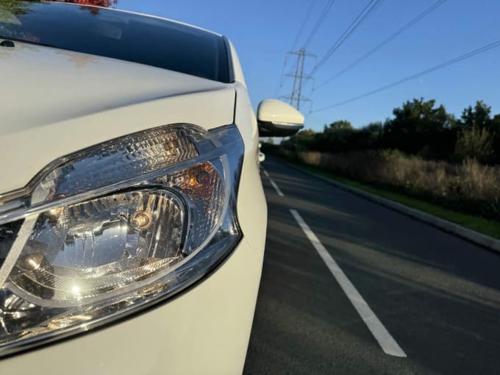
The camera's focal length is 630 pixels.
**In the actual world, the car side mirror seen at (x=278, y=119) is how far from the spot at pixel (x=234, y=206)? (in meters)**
0.98

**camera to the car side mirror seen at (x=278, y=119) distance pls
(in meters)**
2.91

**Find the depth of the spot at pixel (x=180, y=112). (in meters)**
2.01

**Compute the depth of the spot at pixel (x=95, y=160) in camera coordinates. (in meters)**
1.91

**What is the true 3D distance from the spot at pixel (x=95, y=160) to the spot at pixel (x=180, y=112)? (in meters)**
0.31

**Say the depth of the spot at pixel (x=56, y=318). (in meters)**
1.84

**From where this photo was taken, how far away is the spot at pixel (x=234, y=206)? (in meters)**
2.02

